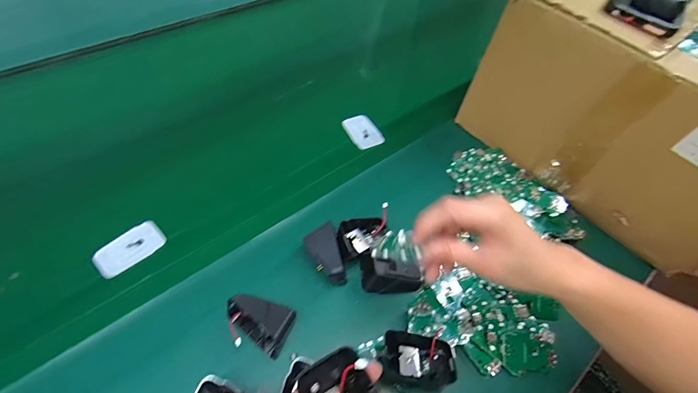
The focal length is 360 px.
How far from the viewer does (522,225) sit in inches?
10.71

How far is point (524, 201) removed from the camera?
0.47 meters

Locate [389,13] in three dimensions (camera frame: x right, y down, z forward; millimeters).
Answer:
(154, -693, 1355)

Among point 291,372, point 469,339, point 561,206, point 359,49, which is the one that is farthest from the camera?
point 359,49

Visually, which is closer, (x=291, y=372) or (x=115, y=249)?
(x=291, y=372)

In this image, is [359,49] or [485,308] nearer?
[485,308]

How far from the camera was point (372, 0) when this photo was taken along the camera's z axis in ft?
4.41

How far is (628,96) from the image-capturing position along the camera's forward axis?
15.66 inches

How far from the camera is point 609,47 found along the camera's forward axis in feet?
1.26

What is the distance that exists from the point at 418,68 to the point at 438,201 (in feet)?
4.48

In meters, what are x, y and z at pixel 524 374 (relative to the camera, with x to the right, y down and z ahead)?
(0.181, 0.183, 0.368)

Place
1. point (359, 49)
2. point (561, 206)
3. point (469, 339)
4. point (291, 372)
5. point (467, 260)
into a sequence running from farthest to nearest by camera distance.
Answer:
point (359, 49) > point (561, 206) > point (469, 339) > point (291, 372) > point (467, 260)

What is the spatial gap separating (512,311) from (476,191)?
0.16 metres

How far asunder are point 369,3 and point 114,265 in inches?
50.79

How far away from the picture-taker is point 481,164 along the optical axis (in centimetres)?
51.8

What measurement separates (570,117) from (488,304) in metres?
0.28

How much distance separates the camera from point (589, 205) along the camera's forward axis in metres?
0.50

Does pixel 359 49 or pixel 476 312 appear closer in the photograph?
pixel 476 312

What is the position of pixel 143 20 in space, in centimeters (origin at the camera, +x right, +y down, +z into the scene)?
(-99.8, -85.2, 173.9)

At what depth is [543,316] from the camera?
40.9 cm

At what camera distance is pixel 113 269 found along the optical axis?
0.41 meters

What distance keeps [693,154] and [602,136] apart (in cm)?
9.5

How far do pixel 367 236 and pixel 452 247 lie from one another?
0.550ft
